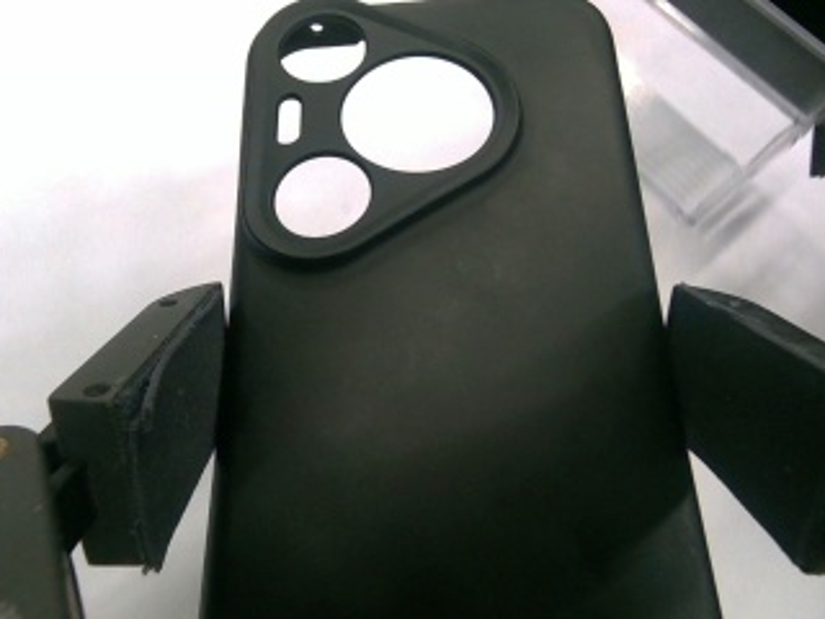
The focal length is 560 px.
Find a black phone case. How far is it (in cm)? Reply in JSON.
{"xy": [452, 468], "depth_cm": 8.0}
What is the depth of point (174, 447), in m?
0.07
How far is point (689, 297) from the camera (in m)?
0.08
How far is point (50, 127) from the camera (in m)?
0.20
